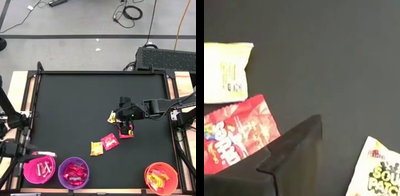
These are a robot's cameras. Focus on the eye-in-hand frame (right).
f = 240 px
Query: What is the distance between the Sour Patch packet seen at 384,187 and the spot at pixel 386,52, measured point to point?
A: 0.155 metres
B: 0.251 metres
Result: A: 0.155 metres
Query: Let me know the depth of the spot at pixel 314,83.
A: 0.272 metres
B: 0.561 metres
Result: A: 0.272 metres
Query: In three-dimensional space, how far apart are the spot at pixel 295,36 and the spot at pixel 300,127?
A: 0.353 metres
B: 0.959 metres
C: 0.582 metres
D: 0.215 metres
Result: D: 0.215 metres
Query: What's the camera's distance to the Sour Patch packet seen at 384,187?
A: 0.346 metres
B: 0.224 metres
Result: B: 0.224 metres
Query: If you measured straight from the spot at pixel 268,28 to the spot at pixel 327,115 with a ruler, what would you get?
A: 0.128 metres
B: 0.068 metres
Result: A: 0.128 metres
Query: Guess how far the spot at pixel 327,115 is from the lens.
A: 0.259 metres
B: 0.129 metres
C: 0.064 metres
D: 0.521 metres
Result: A: 0.259 metres
